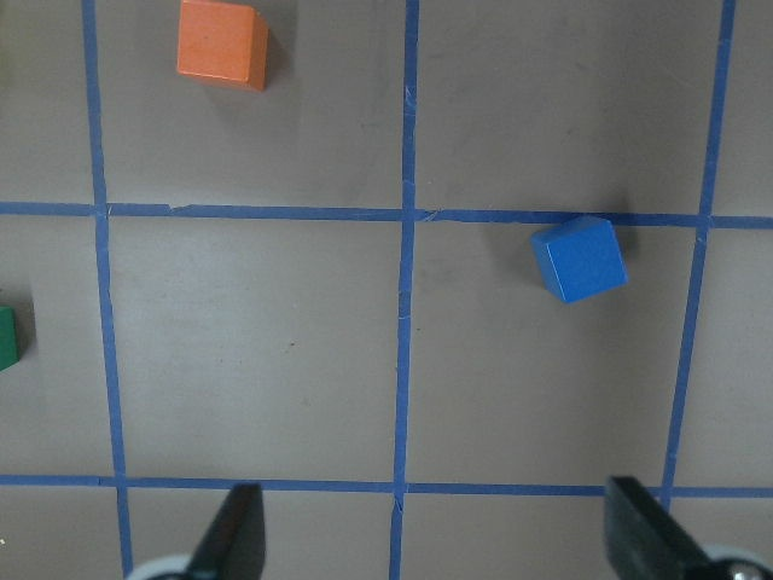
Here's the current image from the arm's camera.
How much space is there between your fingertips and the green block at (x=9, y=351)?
approx. 44.4 cm
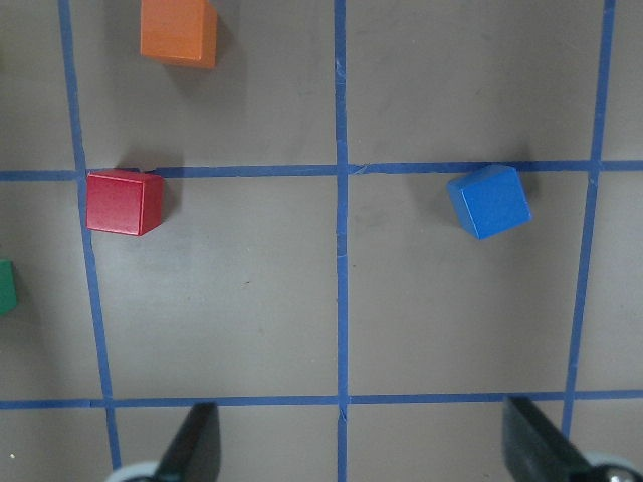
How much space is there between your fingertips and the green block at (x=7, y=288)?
approx. 43.4 cm
